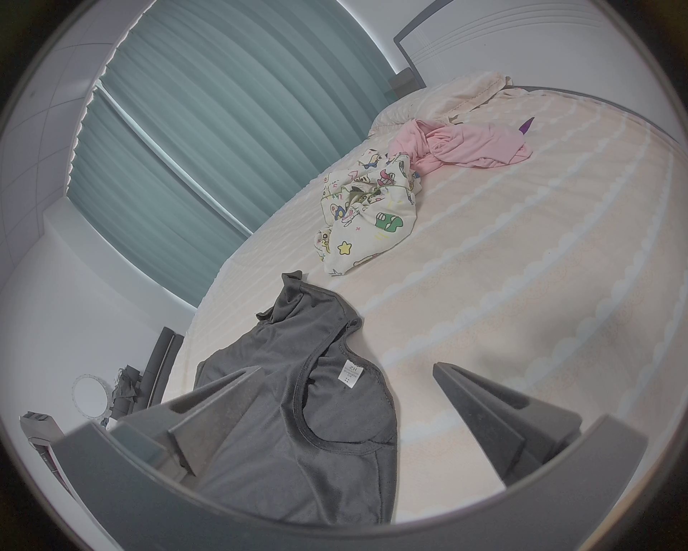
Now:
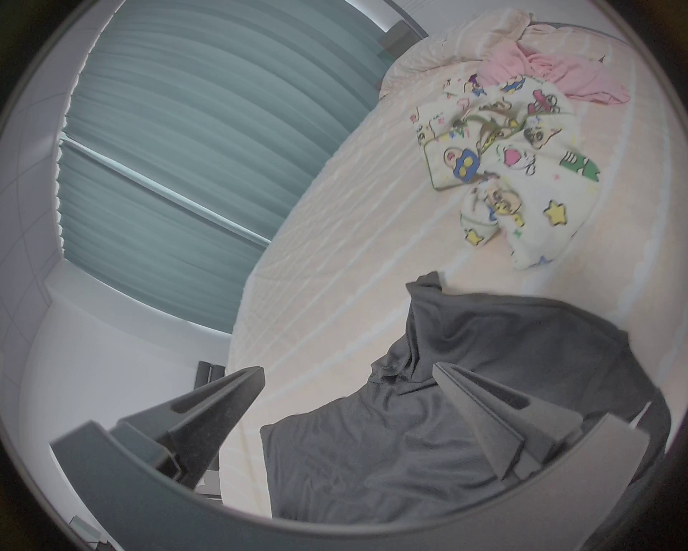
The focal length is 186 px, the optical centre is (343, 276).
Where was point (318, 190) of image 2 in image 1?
[294, 203]
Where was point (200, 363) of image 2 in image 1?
[164, 328]
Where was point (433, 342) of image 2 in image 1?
[281, 302]
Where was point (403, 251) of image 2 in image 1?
[302, 259]
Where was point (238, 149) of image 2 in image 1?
[245, 149]
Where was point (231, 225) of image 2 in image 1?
[223, 211]
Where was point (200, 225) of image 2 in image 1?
[197, 204]
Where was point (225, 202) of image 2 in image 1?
[223, 191]
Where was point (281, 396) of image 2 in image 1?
[218, 341]
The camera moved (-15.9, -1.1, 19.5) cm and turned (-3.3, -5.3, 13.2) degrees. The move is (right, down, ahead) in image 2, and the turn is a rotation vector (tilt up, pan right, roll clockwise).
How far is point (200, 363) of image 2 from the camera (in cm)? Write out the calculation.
In image 1: (164, 328)
Lens distortion: too large to triangulate
Depth ≈ 174.8 cm
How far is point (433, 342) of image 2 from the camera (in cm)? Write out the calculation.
In image 1: (281, 302)
Lens distortion: too large to triangulate
Depth ≈ 15.9 cm
